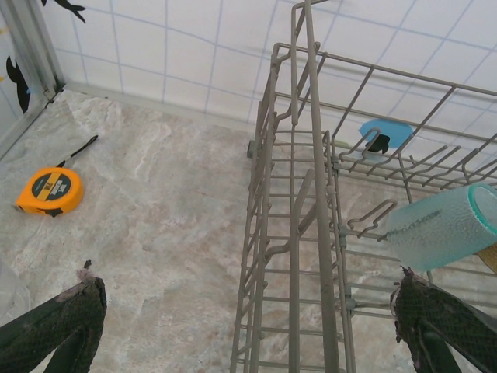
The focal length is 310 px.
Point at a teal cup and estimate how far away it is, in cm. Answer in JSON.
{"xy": [443, 225], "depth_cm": 29.5}
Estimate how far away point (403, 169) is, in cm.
45.4
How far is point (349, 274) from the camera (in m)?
0.38
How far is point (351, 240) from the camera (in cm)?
40.2
